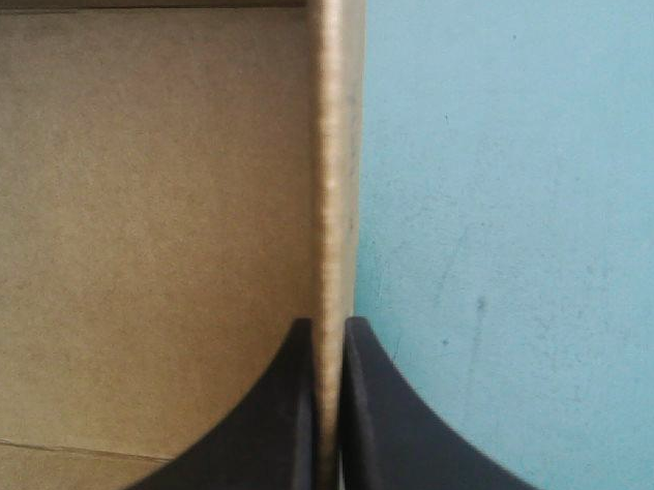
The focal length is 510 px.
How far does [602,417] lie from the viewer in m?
0.358

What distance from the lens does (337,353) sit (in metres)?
0.100

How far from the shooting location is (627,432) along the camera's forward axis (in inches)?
13.99

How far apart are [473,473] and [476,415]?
32.1cm

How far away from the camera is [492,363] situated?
366mm

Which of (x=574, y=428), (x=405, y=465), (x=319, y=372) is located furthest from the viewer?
(x=574, y=428)

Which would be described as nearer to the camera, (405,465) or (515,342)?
(405,465)

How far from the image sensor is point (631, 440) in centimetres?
35.4

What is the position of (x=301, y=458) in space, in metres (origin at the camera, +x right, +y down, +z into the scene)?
(-0.003, 0.028, 0.069)

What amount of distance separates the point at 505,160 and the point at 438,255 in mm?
91

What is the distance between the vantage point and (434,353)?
0.369 meters

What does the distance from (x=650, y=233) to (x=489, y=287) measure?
0.407ft

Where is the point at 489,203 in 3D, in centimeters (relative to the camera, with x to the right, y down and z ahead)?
(12.3, -3.2, 38.6)

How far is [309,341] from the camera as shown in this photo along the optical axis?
106 mm

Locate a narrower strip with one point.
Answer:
(331, 204)

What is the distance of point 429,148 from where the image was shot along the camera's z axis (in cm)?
39.5

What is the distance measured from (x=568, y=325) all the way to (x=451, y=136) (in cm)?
16.1

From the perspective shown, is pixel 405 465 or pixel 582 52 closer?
pixel 405 465
